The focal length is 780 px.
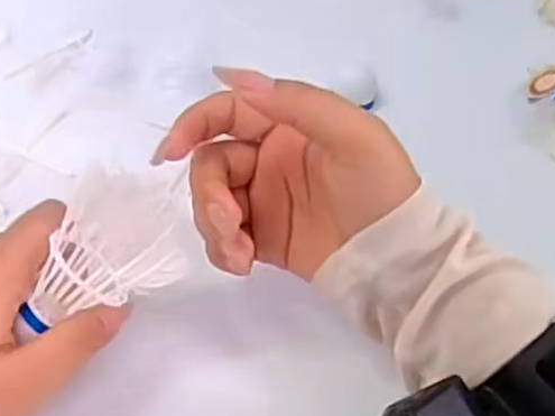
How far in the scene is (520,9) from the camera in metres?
0.561

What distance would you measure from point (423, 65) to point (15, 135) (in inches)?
10.06

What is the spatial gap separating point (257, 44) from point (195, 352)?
22.7 centimetres

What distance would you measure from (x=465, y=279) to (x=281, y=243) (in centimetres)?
8.9

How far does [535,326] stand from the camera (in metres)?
0.300

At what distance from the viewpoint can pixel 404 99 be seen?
0.495 metres

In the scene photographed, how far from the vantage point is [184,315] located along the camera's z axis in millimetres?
379

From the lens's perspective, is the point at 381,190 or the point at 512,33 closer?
the point at 381,190

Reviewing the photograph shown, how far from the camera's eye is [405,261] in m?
0.308

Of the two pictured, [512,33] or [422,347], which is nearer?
[422,347]

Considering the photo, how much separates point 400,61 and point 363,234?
229 mm

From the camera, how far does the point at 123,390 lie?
1.149 ft

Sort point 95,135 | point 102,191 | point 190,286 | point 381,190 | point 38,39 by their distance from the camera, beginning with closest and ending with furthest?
point 381,190 → point 102,191 → point 190,286 → point 95,135 → point 38,39

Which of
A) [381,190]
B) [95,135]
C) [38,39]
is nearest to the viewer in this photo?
[381,190]

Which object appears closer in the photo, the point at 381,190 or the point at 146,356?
the point at 381,190

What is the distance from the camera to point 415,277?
1.015ft

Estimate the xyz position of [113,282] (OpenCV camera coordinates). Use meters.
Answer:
(-0.071, 0.032, 0.335)

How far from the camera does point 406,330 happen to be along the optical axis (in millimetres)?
315

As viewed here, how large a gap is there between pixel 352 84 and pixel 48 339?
0.250 m

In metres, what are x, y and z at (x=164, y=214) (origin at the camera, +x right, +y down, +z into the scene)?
(-0.050, 0.003, 0.341)

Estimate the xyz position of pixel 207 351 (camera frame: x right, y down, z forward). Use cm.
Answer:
(-3.3, 6.8, 36.7)

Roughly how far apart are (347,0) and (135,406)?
33.4cm

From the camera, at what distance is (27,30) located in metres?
0.510
